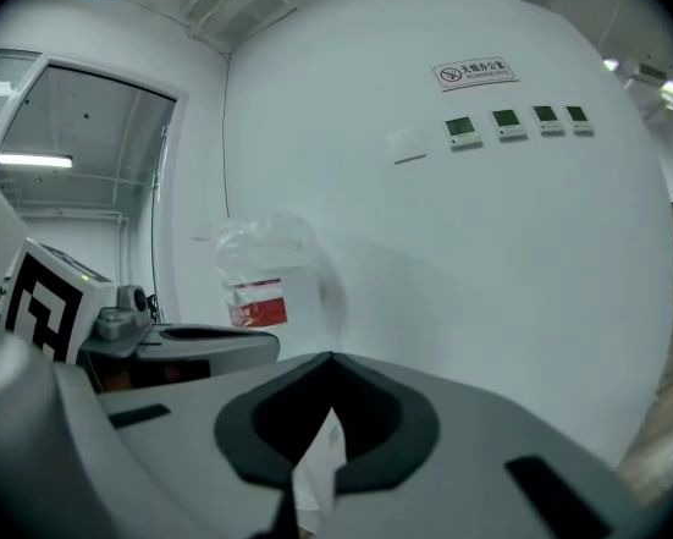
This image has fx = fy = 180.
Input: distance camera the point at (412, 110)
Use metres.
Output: 0.367 metres or so.
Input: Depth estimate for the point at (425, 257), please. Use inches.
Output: Around 15.5 inches.
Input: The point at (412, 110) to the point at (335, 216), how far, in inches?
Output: Somewhere around 14.1 inches.
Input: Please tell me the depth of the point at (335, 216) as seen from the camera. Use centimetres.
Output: The depth is 49.5 centimetres.
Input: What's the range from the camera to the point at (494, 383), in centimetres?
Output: Estimated at 31.8 centimetres.
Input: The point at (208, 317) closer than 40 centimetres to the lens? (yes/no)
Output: No.
